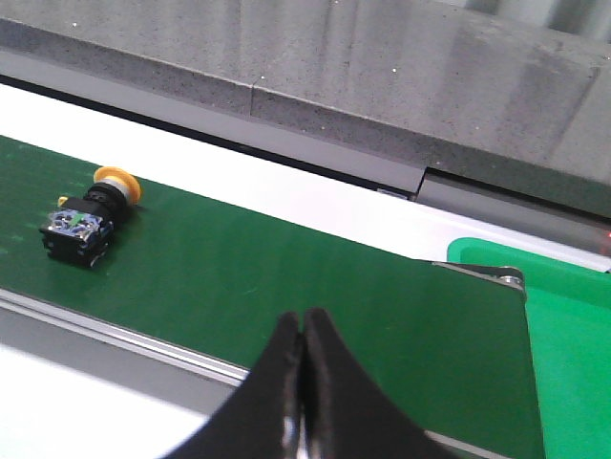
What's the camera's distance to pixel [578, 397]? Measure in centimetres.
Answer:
39.6 cm
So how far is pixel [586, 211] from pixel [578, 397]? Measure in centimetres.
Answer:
21.9 cm
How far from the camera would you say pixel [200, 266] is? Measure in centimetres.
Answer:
35.3 cm
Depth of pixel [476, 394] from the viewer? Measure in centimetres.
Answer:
30.7 cm
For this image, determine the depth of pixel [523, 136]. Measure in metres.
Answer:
0.553 m
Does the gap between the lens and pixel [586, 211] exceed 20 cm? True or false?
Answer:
true
